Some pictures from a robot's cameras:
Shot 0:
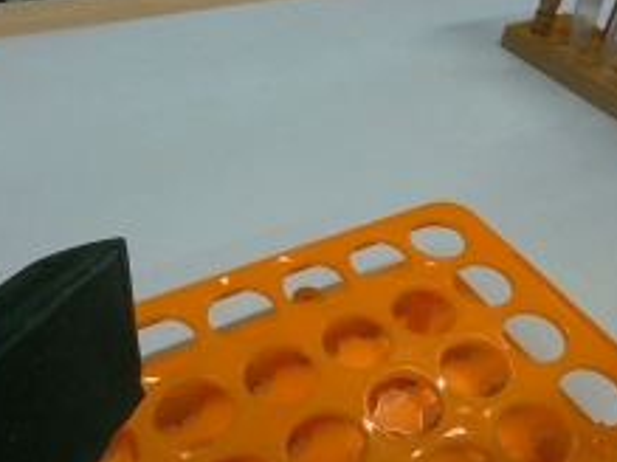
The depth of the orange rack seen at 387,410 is 5.9 inches.
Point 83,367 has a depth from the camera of 3.0 inches.
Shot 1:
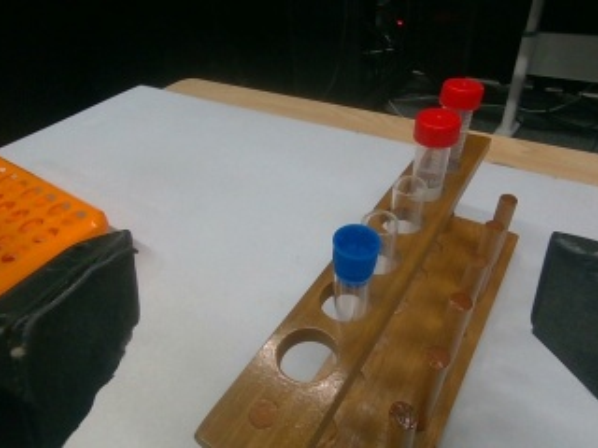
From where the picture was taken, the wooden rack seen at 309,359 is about 9.7 inches away.
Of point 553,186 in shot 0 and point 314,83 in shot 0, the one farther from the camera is point 314,83 in shot 0.
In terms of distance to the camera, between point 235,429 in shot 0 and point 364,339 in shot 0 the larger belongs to point 364,339 in shot 0.
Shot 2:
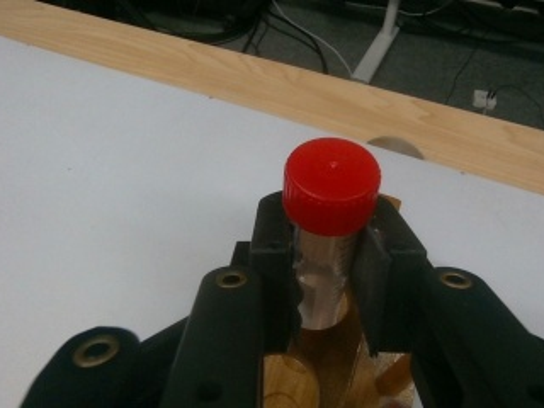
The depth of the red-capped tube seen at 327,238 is 2.8 inches.
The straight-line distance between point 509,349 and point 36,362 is 8.1 inches.
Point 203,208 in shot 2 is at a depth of 9.3 inches.
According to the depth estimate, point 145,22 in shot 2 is 54.2 inches from the camera.
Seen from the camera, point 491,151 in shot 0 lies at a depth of 12.6 inches.
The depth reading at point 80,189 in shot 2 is 9.7 inches.
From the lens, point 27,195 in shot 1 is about 13.2 inches away.
